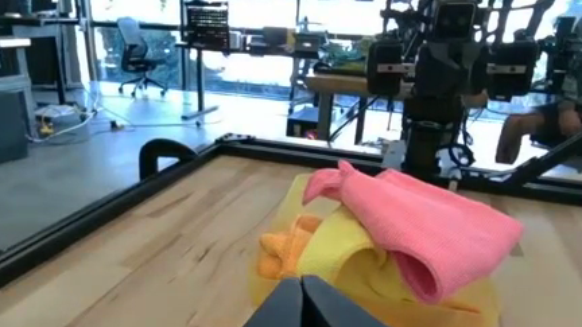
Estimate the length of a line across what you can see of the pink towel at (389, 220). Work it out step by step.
Physical size ≈ 15.2 cm
Edges: (309, 180), (490, 271)
Apparent size = √((490 − 309)² + (271 − 180)²) = 203 px
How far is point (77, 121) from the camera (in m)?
4.311
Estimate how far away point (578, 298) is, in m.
0.426
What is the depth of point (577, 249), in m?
0.518
